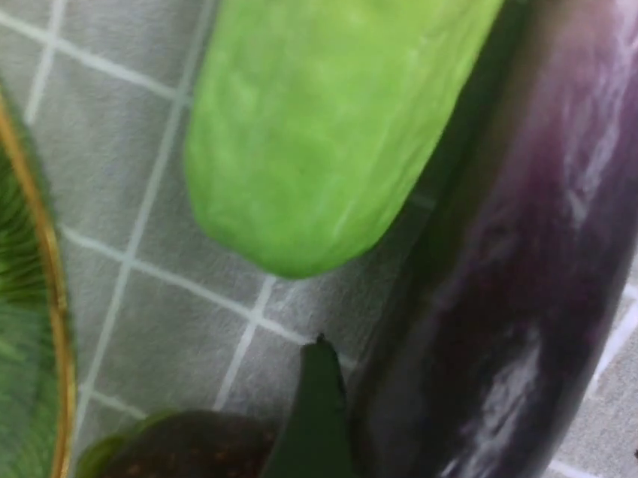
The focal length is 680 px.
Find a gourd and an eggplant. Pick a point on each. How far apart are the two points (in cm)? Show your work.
Gourd: at (334, 114), depth ≈ 11.9 cm
Eggplant: at (530, 249), depth ≈ 12.6 cm
Gap across the image ≈ 4.4 cm
Depth gap = 12.6 - 11.9 = 0.7 cm
Total distance = √(gap across the image² + depth gap²) = √(4.4² + 0.7²) = 4.5 cm
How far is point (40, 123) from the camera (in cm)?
18.9
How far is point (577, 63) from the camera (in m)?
0.117
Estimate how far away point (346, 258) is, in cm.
13.8
